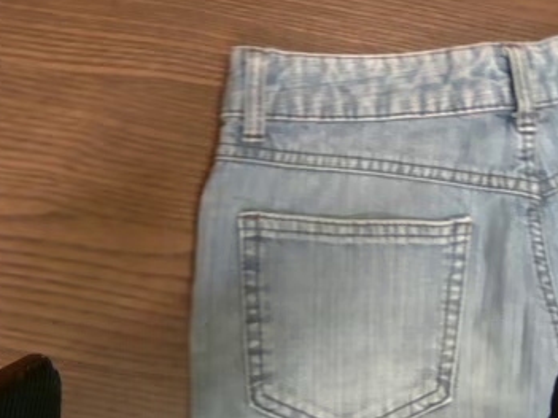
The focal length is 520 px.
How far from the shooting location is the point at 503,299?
0.305m

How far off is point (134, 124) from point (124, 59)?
39 mm

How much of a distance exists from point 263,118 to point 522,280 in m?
0.184

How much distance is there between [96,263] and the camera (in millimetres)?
303

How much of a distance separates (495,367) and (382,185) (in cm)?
13.0

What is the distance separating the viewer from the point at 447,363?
0.304m

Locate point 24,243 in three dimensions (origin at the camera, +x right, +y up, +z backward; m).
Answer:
(-0.144, -0.020, -0.302)

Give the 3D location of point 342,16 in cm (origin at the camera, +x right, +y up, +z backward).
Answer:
(3.8, 11.6, -30.7)

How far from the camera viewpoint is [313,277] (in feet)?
0.997

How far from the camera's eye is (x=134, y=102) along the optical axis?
0.999ft

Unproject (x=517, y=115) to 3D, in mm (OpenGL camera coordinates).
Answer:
(146, 57, -306)

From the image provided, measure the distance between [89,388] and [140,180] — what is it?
12.2cm

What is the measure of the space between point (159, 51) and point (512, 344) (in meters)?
0.273

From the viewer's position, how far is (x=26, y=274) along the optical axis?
302 mm

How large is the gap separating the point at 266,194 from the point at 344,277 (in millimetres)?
67

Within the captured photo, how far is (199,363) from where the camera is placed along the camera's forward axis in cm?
30.2

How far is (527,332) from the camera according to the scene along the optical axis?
305 millimetres

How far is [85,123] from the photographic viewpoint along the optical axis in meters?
0.304
